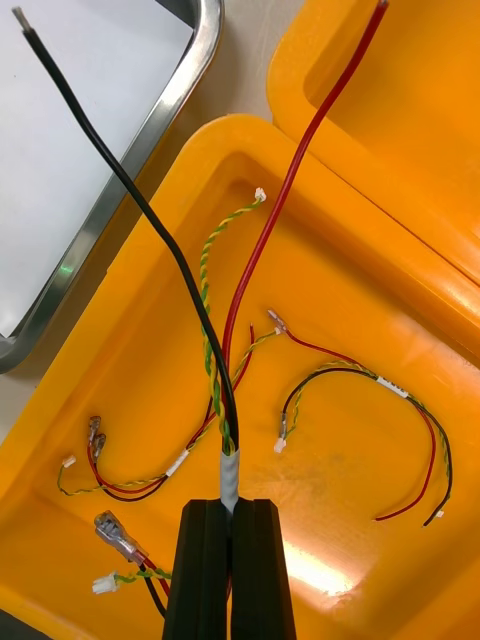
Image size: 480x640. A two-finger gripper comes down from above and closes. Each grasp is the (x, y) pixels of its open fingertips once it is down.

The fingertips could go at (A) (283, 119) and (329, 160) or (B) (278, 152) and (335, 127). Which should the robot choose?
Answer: A

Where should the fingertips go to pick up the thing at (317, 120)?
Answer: [[273, 133], [329, 164]]

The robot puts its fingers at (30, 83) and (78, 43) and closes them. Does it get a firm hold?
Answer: No

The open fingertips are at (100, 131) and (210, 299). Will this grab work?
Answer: Yes

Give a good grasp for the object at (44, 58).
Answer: [[95, 184], [145, 143]]

